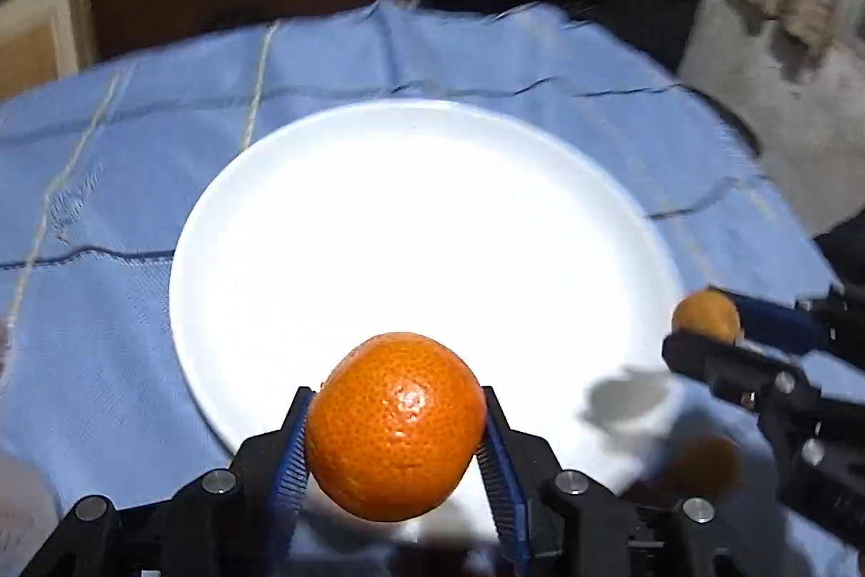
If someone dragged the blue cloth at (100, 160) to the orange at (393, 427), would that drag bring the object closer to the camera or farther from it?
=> Closer.
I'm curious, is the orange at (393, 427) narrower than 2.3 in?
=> Yes.
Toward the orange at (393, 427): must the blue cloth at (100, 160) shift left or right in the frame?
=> Right.
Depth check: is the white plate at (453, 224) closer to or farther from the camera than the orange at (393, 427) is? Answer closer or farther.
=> Farther.
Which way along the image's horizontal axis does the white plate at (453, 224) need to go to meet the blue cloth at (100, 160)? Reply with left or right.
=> Left.
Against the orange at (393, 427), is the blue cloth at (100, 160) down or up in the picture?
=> Up.
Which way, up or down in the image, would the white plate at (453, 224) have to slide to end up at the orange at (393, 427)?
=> Down.
